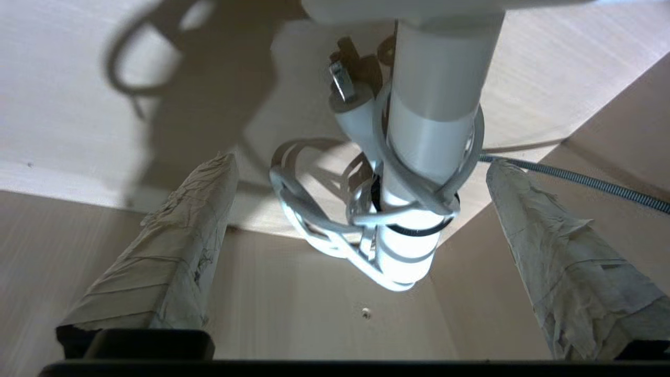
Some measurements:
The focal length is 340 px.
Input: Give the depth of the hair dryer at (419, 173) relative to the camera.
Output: I'd estimate 138 mm.
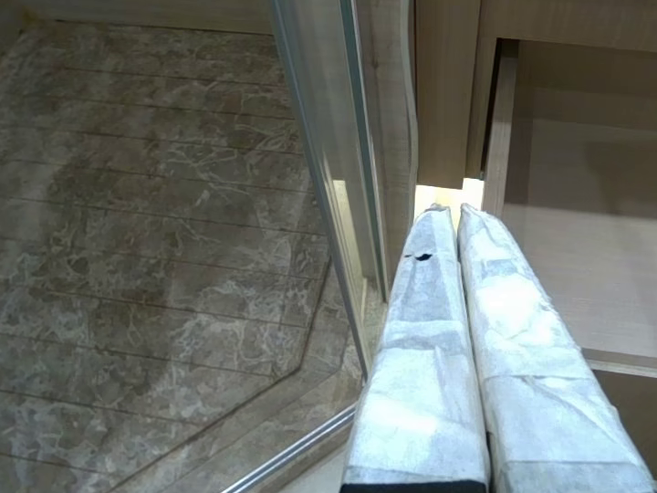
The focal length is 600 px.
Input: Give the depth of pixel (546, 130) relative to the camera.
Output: I'd estimate 655 mm.
